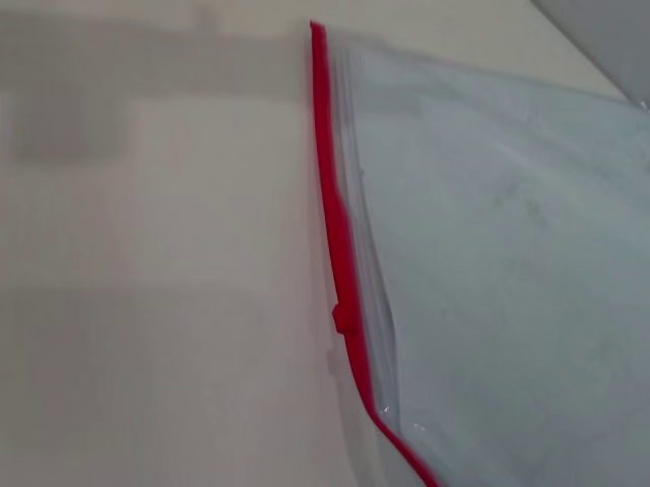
**Question:** What's the depth to pixel (598, 77)? I need it in cm. Return JSON.
**Answer:** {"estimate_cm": 41.3}

**Question:** distance camera pixel (259, 385)
I need it in cm. Return JSON.
**Answer:** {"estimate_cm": 21.4}

**Question:** Estimate depth: pixel (165, 37). I need it in cm. Return JSON.
**Answer:** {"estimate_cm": 31.6}

